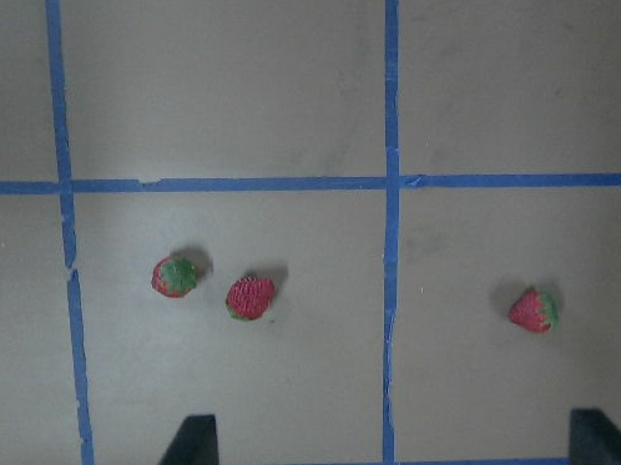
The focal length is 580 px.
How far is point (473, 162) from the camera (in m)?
0.439
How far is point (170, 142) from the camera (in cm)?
42.9
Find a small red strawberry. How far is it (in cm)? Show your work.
Pixel: (534, 312)
Edges: (520, 299), (552, 327)
Size in the image = √((552 - 520)² + (327 - 299)²) = 43 px
Physical size ≈ 3.1 cm
Distance from the camera = focal length × physical size / size in the image = 580 × 3.1 / 43 = 41.8 cm
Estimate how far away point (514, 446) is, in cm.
48.1
